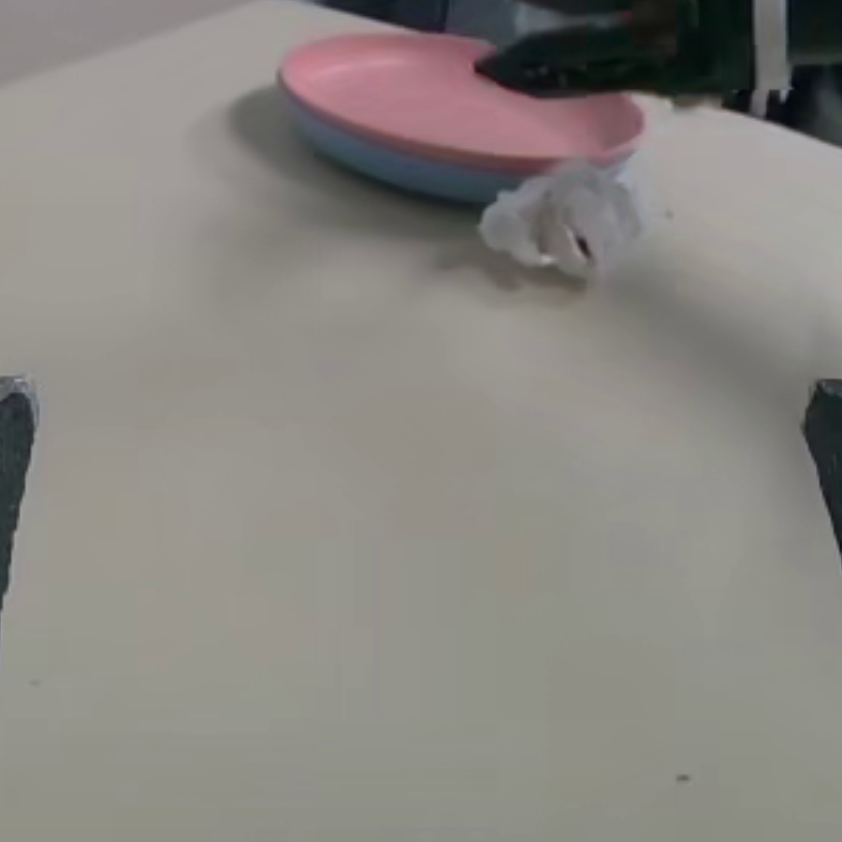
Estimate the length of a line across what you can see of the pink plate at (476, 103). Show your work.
Physical span ≈ 18.6 cm
Opposite edges: (285, 67), (638, 134)
Span in the image = √((638 − 285)² + (134 − 67)²) = 359 px
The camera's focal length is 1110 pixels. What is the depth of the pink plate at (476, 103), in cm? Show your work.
Distance from the camera = focal length × physical span ÷ span in the image = 1110 × 18.6 ÷ 359 = 57.5 cm
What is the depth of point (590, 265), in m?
0.458
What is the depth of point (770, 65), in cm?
39.9
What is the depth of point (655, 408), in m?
0.386
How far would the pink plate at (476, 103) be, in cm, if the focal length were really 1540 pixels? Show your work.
Distance from the camera = focal length × physical span ÷ span in the image = 1540 × 18.6 ÷ 359 = 79.8 cm
